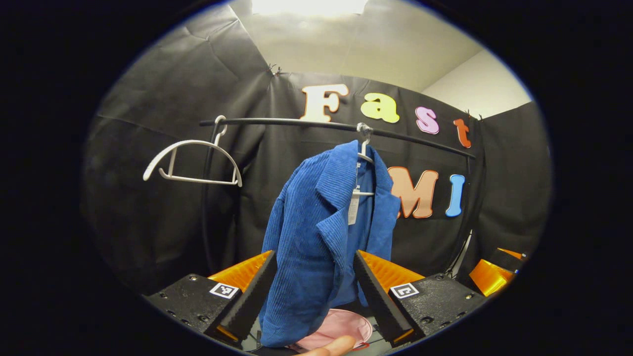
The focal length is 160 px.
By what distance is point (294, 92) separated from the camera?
755mm

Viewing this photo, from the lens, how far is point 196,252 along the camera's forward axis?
35.6cm

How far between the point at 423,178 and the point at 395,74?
5.666 ft

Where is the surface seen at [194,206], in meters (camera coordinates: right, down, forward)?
(-0.380, 0.093, 0.373)

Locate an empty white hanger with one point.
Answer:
(190, 163)

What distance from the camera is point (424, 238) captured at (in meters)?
0.647

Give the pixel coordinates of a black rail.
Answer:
(296, 123)

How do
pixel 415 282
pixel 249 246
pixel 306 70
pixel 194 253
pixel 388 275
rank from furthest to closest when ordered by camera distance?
pixel 306 70 > pixel 249 246 > pixel 194 253 > pixel 388 275 > pixel 415 282

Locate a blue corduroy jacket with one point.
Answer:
(322, 237)

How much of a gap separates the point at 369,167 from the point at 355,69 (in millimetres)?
1843

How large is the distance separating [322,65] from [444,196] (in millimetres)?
1907

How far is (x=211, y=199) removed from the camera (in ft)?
1.576

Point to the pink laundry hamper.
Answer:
[341, 327]

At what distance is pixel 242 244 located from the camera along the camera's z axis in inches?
25.14

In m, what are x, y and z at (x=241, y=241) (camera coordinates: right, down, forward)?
(-0.362, 0.333, 0.642)

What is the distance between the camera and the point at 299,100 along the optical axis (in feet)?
2.450

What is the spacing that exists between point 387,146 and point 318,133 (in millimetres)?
343

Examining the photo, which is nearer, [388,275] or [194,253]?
[388,275]

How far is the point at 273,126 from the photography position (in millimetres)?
723

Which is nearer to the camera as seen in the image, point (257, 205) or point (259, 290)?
point (259, 290)

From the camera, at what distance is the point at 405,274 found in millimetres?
82
